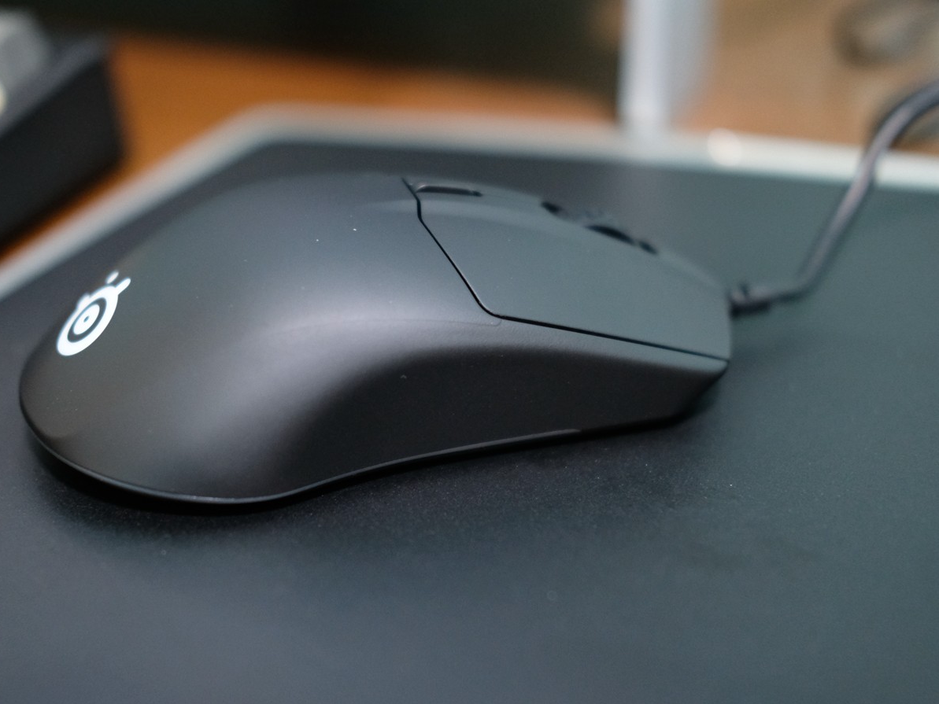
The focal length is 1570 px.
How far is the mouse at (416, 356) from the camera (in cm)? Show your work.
Edges: (26, 421), (714, 282)
True size ≈ 12.0 cm
Apparent size = √((714 - 26)² + (421 - 282)²) = 702 px
Depth = focal length · true size / apparent size = 1570 · 12.0 / 702 = 26.8 cm
